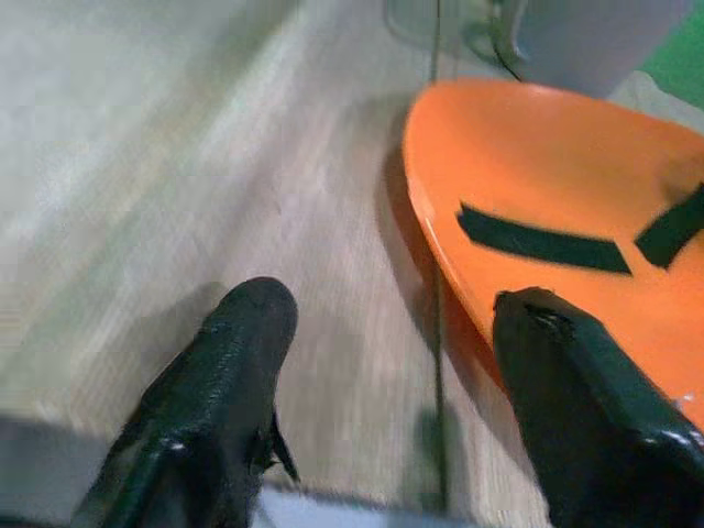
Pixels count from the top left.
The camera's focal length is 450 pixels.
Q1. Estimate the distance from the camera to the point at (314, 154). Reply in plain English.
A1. Relative to the camera, the point at (314, 154) sits at a depth of 15.3 centimeters.

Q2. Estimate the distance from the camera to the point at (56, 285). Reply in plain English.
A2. Relative to the camera, the point at (56, 285) sits at a depth of 10.1 centimeters.

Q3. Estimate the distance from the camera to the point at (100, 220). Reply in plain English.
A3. Relative to the camera, the point at (100, 220) sits at a depth of 11.4 centimeters.

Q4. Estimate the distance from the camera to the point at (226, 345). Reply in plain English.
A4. Relative to the camera, the point at (226, 345) sits at a depth of 7.4 centimeters.

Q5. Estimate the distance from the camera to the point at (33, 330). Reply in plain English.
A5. Relative to the camera, the point at (33, 330) sits at a depth of 9.4 centimeters.

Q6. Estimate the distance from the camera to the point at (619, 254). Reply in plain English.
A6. Relative to the camera, the point at (619, 254) sits at a depth of 18.6 centimeters.

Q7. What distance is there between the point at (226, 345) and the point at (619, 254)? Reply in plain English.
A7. The distance separating the point at (226, 345) and the point at (619, 254) is roughly 17.4 centimeters.

